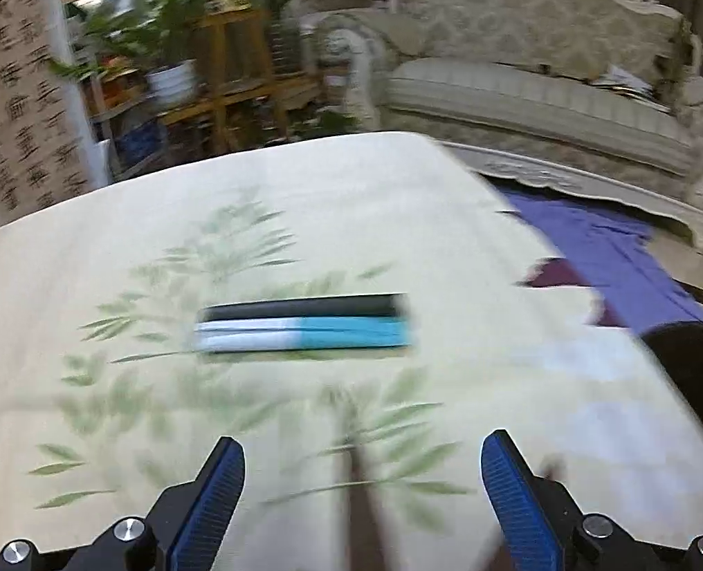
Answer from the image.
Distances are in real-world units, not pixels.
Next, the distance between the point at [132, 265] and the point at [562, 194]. About 173.6 cm.
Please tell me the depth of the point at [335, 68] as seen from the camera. About 170.9 cm.
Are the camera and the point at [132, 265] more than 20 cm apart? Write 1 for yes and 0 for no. 1
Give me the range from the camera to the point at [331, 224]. About 27.5 cm.
